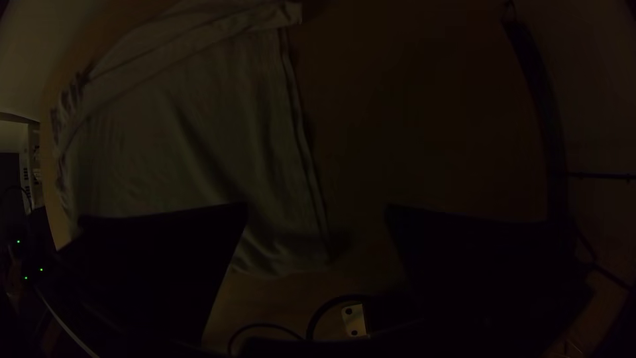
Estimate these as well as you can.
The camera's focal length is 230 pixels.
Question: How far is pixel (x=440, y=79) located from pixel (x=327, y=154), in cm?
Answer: Roughly 14.6cm

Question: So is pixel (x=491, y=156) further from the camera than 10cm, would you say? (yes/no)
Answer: Yes

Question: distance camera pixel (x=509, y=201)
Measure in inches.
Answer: Roughly 7.8in

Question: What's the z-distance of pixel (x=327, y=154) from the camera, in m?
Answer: Roughly 0.219m

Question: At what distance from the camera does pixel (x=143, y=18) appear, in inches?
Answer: Roughly 9.7in

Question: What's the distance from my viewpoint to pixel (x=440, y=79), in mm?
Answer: Roughly 209mm

